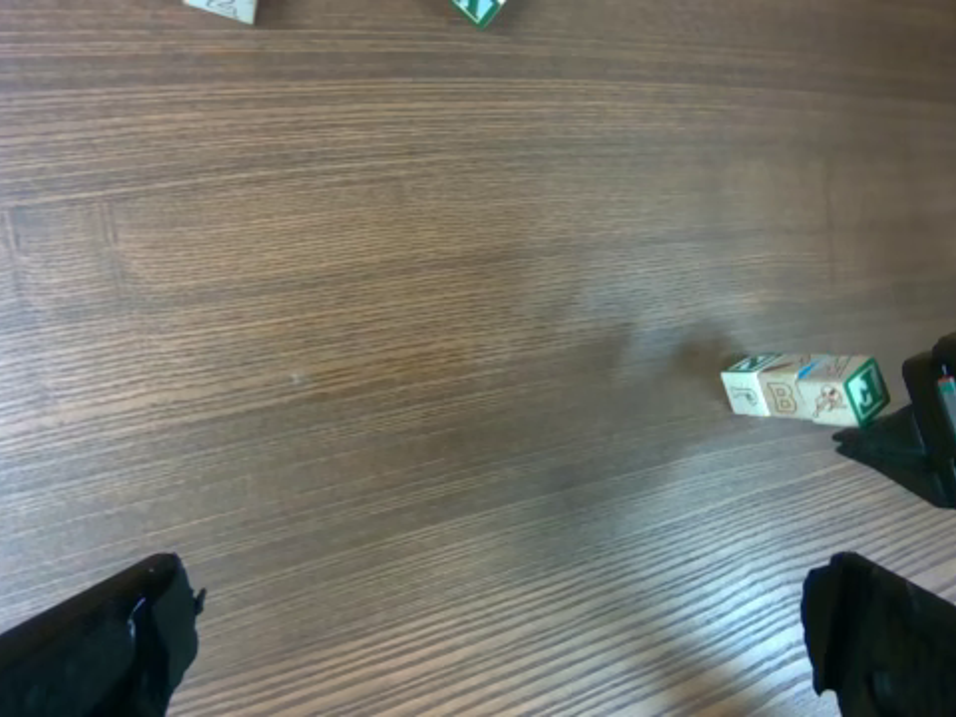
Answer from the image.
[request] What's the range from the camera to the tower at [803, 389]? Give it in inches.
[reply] approximately 14.3 inches
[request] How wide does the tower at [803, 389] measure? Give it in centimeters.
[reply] approximately 3.7 centimeters
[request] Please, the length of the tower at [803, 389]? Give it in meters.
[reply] approximately 0.095 meters
